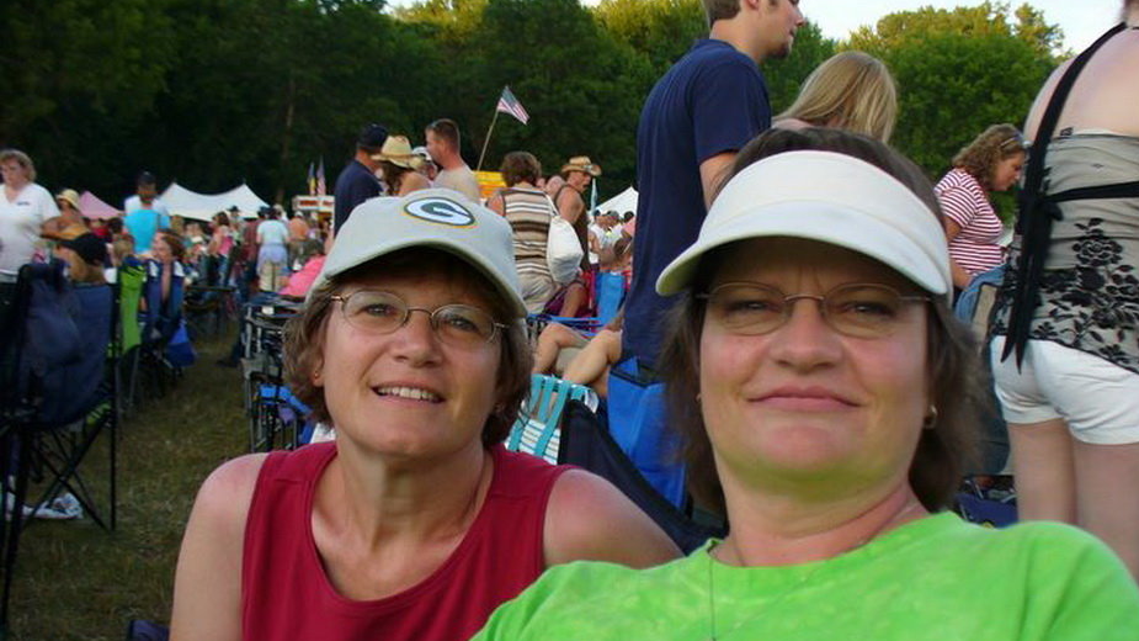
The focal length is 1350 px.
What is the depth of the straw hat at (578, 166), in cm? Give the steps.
Edge pixels: (561, 168), (601, 172)
True size ~ 30.8 cm
Size in pixels = sqrt((601 - 561)**2 + (172 - 168)**2) = 40 px
Distance = focal length * true size / size in pixels = 1350 * 30.8 / 40 = 1039.5 cm
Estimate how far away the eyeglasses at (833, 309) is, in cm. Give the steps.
Edge pixels: (699, 297), (929, 302)
True size ~ 14.3 cm
Size in pixels = sqrt((929 - 699)**2 + (302 - 297)**2) = 230 px
Distance = focal length * true size / size in pixels = 1350 * 14.3 / 230 = 83.9 cm
